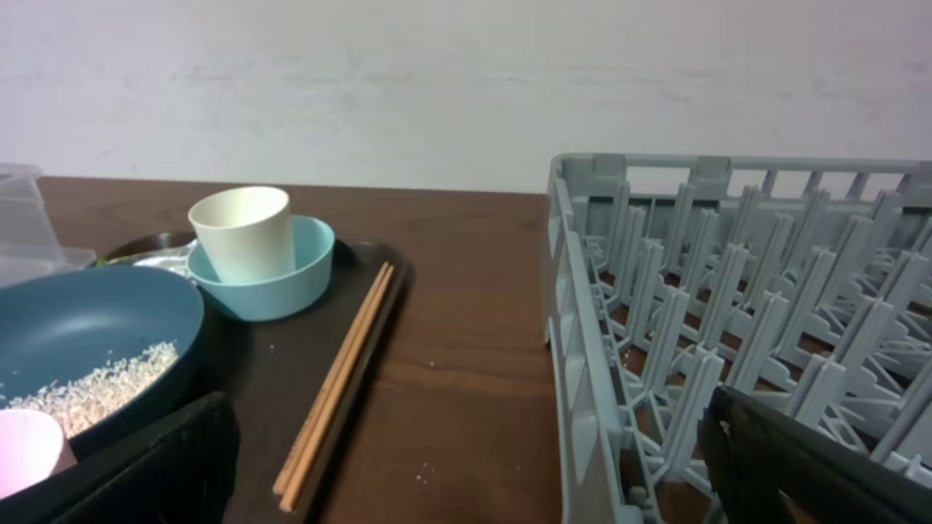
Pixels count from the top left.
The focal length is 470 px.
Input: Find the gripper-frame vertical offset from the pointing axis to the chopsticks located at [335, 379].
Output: down 138 millimeters
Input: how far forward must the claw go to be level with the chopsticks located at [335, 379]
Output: 188 millimeters
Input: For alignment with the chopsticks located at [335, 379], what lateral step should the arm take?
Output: left 88 millimeters
